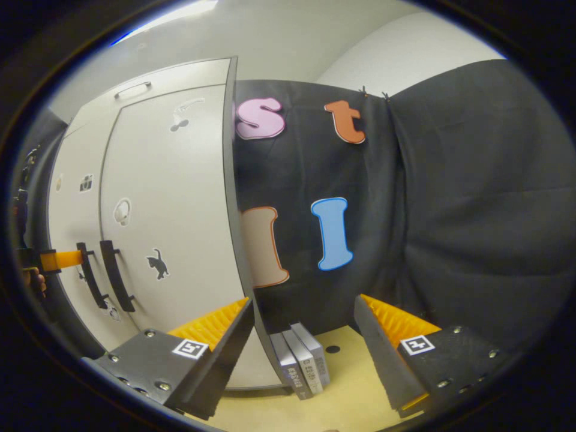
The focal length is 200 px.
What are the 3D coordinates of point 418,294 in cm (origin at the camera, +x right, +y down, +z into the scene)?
(56.2, 38.7, 63.2)

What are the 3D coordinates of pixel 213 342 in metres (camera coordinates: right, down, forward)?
(-0.044, 0.079, 0.080)

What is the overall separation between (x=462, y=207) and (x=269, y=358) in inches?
30.63

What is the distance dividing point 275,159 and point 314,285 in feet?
1.686

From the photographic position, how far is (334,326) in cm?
65.8

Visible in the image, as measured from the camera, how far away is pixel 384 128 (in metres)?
0.736

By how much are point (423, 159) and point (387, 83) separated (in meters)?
0.849

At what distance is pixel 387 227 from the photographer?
0.681 meters

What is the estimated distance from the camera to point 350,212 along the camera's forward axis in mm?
669

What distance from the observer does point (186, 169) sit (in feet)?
0.861

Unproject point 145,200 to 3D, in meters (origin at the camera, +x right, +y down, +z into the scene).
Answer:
(-0.227, -0.030, 0.244)

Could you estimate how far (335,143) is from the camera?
674 millimetres

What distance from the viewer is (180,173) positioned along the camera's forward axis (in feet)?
0.853

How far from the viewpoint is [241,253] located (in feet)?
0.890

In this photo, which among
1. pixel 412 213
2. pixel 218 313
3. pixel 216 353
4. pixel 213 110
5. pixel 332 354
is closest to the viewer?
pixel 216 353

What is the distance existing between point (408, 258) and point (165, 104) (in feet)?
3.218

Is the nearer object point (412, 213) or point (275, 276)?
point (275, 276)

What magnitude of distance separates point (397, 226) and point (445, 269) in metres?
0.293

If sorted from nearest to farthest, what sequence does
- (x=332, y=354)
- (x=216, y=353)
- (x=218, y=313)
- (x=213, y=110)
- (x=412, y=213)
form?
(x=216, y=353)
(x=218, y=313)
(x=213, y=110)
(x=332, y=354)
(x=412, y=213)

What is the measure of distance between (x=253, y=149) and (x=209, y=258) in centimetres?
47.4

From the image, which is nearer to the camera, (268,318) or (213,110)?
(213,110)

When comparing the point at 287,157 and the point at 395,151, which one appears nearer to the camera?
the point at 287,157

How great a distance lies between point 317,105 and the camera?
0.678 metres
